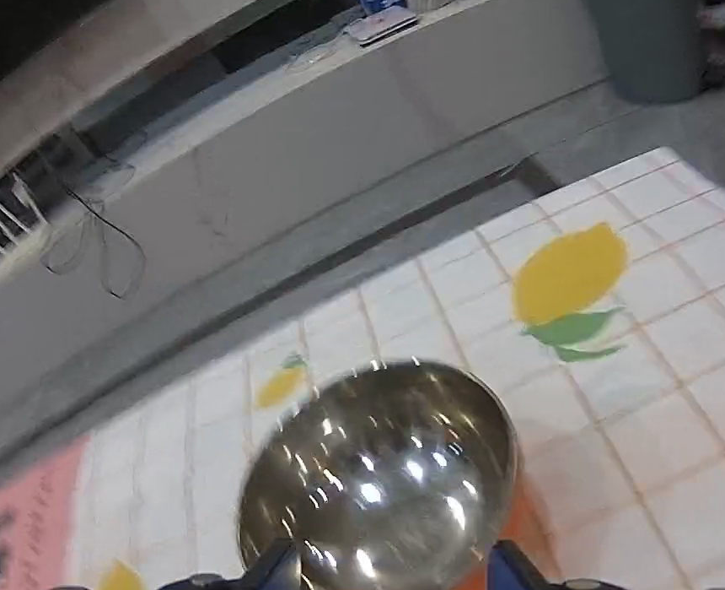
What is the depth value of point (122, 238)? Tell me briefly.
4.6 feet.

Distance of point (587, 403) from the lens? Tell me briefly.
About 1.0 feet.

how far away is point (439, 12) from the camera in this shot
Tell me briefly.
4.2 feet from the camera.

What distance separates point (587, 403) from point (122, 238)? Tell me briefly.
My estimate is 4.2 feet.

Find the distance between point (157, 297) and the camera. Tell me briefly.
Approximately 4.9 feet.

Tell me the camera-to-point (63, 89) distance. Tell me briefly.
The depth is 4.6 feet.

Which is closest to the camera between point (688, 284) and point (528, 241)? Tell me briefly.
Point (688, 284) is the nearer one.

